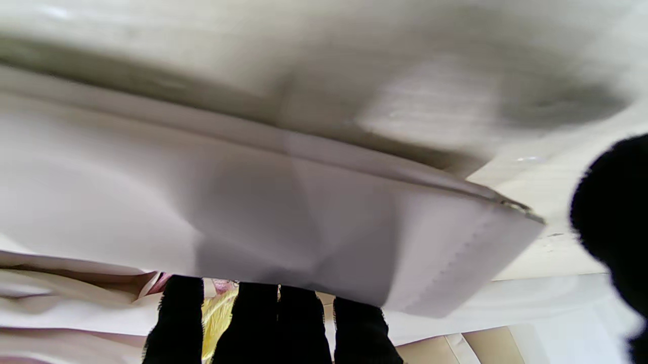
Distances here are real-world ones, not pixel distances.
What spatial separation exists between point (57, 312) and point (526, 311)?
665 mm

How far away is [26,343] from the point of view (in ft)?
0.433

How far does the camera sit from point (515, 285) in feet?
1.730

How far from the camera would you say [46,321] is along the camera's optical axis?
0.134 metres

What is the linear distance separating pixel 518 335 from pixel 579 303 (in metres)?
0.179

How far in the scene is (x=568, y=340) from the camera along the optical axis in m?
0.501

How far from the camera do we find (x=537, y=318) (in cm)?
50.7

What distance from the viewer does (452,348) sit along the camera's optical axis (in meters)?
0.451

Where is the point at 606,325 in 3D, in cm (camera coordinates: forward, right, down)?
(52.8, 57.7, 28.3)

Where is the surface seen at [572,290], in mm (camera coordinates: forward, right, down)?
(552, 528, 222)

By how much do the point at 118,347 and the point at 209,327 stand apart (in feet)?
0.186

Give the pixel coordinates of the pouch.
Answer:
(253, 213)

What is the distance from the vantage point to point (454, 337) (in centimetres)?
46.0

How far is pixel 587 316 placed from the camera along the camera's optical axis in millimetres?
532
